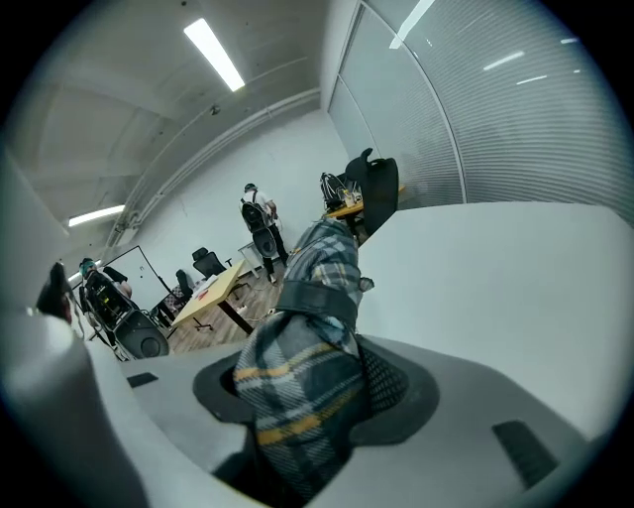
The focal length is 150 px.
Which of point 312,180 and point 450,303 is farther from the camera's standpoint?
point 312,180

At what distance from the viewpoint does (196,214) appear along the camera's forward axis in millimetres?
2788

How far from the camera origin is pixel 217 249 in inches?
121.67

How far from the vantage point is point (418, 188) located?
1208 millimetres

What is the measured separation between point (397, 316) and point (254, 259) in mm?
3345

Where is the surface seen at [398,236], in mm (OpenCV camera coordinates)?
(262, -72, 449)

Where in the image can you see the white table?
[514, 267]

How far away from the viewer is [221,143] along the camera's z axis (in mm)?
2005

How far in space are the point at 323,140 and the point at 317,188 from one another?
36.48 inches

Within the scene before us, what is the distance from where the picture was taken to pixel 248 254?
10.290 ft

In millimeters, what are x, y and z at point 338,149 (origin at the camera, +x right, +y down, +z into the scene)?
(384, -2044, 2429)

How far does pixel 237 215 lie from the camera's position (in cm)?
286.7

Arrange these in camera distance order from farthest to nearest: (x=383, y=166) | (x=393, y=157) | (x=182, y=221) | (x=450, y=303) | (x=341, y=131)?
1. (x=182, y=221)
2. (x=341, y=131)
3. (x=393, y=157)
4. (x=383, y=166)
5. (x=450, y=303)

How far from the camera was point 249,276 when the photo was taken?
3.281 metres

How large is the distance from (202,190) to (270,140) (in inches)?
71.02

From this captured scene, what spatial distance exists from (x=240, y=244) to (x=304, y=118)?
289.6cm

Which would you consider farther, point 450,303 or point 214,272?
point 214,272

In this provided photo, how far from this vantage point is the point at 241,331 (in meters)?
1.660
